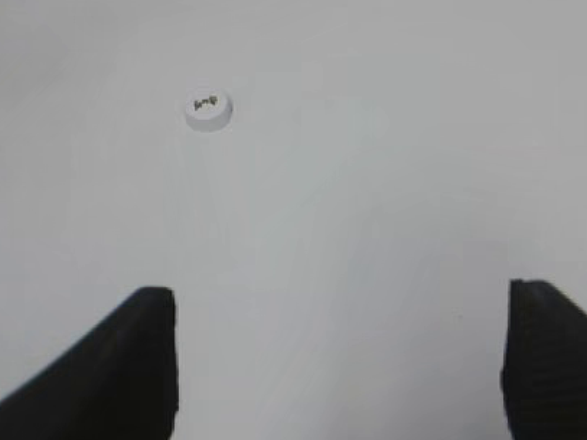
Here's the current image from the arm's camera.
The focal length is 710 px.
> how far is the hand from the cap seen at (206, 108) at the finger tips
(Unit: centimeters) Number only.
34
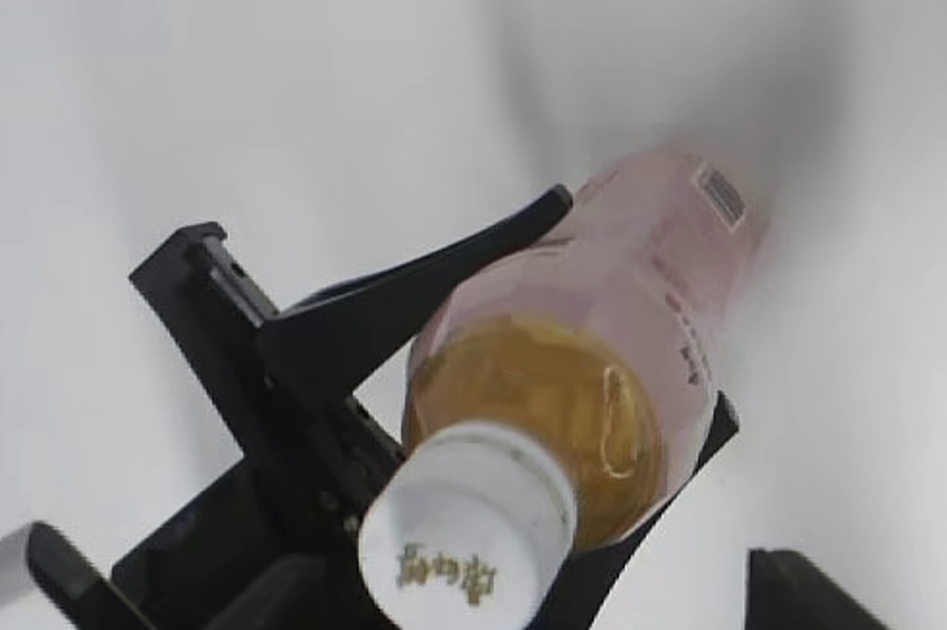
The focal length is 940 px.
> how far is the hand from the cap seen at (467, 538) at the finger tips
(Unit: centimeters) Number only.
2
